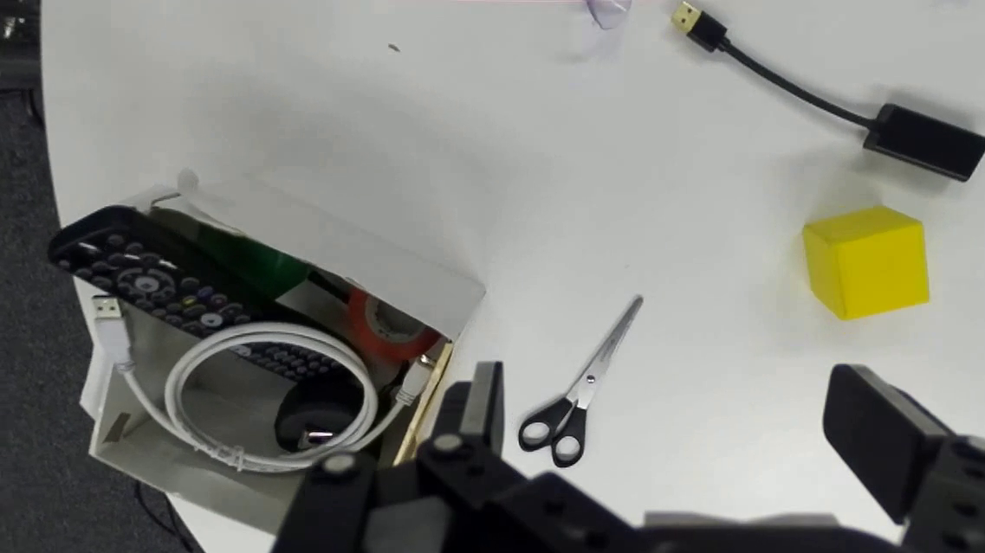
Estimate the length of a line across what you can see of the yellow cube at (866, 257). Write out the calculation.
Physical span ≈ 6.4 cm
Endpoints: (856, 211), (879, 312)
Apparent span = √((879 - 856)² + (312 - 211)²) = 104 px
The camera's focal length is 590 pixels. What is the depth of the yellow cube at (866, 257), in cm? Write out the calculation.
Distance = focal length × physical span / apparent span = 590 × 6.4 / 104 = 36.3 cm
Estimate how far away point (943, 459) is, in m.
0.11
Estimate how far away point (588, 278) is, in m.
0.41
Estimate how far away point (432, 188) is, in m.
0.39
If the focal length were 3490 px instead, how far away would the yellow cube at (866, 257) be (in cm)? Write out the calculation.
Distance = focal length × physical span / apparent span = 3490 × 6.4 / 104 = 214.8 cm
